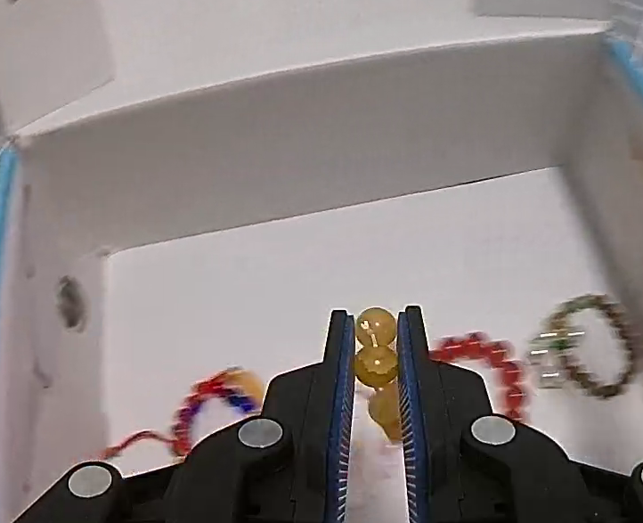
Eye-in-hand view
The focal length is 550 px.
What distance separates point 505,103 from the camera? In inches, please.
11.5 in.
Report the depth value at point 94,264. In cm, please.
33.9 cm.
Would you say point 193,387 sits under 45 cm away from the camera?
Yep.
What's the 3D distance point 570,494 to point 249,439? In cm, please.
4.6 cm.
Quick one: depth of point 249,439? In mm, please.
79 mm.
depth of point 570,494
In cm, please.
6.3 cm.
